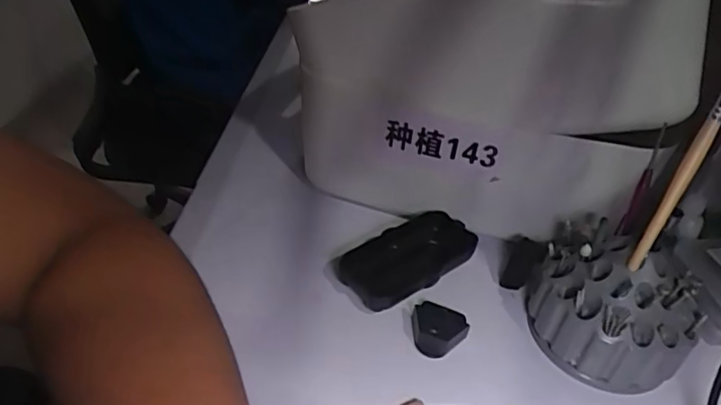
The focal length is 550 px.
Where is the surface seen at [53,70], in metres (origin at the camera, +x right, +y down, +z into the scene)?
(-0.710, -0.307, 1.277)

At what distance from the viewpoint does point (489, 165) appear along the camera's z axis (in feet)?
1.356

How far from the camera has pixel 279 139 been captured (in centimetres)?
56.6

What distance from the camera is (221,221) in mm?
504

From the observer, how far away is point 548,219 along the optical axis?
43.4 cm

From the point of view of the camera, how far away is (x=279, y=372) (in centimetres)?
35.2

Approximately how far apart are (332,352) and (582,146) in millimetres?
225

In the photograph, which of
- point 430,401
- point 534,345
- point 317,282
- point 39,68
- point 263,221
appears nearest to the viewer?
point 430,401

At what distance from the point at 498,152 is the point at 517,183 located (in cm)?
3.3

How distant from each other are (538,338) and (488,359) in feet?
0.134

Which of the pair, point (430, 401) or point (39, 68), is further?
point (39, 68)

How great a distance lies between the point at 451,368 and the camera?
36.3cm

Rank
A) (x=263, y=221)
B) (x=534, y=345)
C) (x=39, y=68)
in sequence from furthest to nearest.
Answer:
(x=39, y=68) → (x=263, y=221) → (x=534, y=345)

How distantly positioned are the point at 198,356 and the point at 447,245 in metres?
0.228

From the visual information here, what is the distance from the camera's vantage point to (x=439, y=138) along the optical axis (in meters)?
0.409

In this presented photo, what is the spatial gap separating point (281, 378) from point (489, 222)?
0.207m

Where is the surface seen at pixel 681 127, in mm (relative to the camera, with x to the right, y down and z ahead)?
(221, -52, 381)

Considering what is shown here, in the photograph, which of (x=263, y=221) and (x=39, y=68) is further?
(x=39, y=68)

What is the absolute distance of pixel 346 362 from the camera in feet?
1.169

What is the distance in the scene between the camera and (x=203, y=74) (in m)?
0.946

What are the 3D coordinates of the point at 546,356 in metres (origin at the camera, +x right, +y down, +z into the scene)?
(0.127, 0.105, 0.377)

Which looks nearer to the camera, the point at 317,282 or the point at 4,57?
the point at 317,282

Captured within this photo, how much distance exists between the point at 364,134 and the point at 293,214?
11.1 cm
